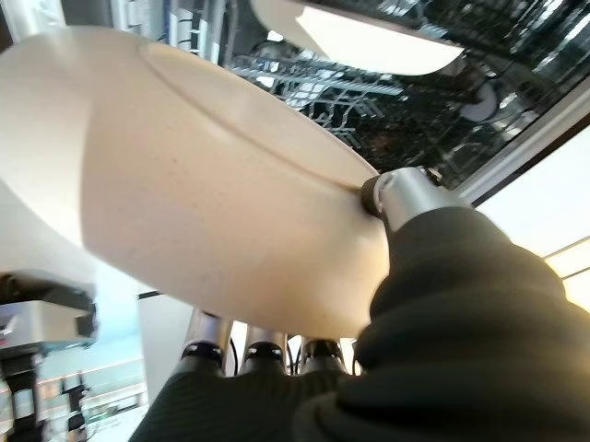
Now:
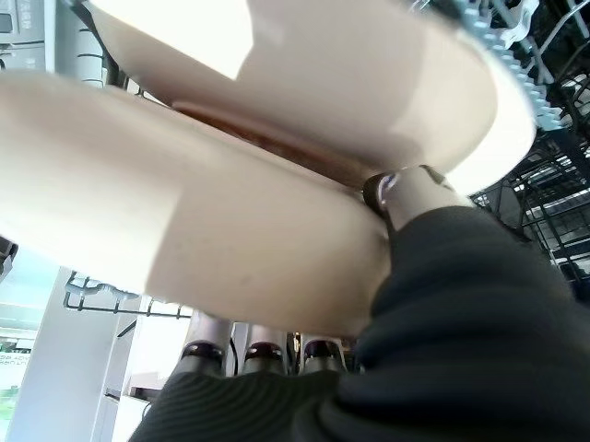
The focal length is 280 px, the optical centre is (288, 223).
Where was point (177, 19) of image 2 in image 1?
out of view
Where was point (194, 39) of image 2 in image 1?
out of view
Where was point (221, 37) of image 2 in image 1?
out of view
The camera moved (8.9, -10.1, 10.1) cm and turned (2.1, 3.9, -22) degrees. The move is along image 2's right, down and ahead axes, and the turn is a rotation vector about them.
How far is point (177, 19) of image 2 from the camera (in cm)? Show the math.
In image 1: out of view, so can't triangulate
Depth ~ 8.7 cm
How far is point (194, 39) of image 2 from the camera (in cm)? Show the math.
In image 1: out of view, so can't triangulate
Depth ~ 8.8 cm
